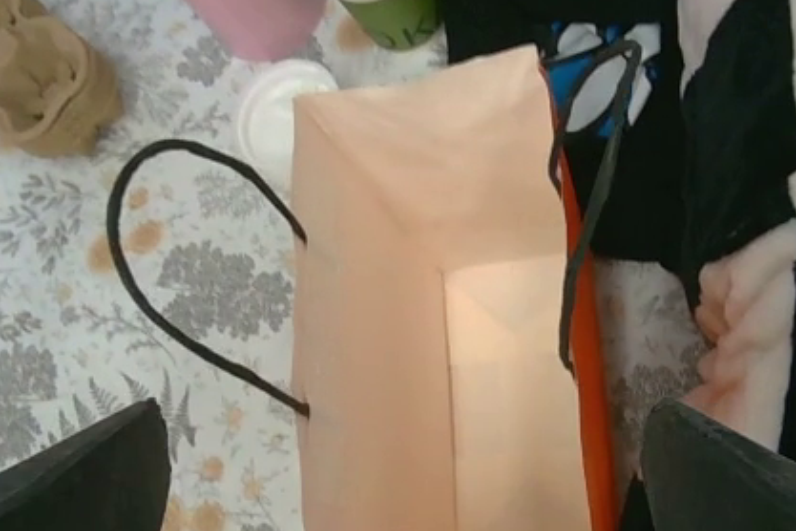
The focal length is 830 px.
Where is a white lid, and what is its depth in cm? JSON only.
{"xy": [268, 88], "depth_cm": 65.3}
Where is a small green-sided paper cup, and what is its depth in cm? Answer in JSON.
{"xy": [398, 18], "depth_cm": 62.1}
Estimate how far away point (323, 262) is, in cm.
37.4
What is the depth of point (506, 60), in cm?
35.1
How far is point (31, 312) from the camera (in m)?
0.730
